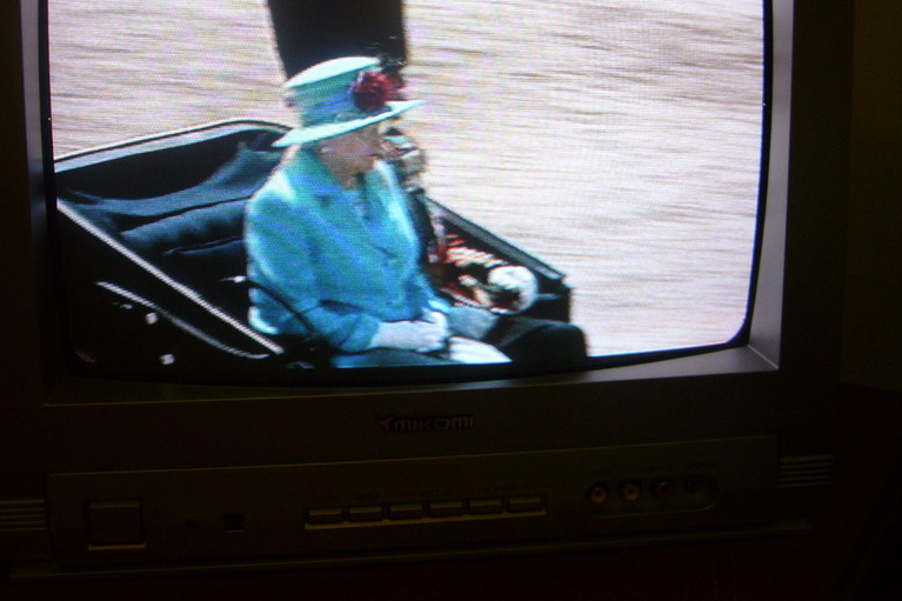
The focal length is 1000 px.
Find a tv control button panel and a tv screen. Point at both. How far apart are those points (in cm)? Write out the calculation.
Tv control button panel: at (423, 512), depth ≈ 41.6 cm
Tv screen: at (498, 55), depth ≈ 39.7 cm
Difference across the image ≈ 19.0 cm
Depth difference = 41.6 - 39.7 = 1.9 cm
Straight-line distance = √(difference across the image² + depth difference²) = √(19.0² + 1.9²) = 19.1 cm
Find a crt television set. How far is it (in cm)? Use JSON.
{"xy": [532, 125], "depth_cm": 40.0}
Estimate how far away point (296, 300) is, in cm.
40.3
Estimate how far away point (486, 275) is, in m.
0.405
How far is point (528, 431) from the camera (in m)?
0.413
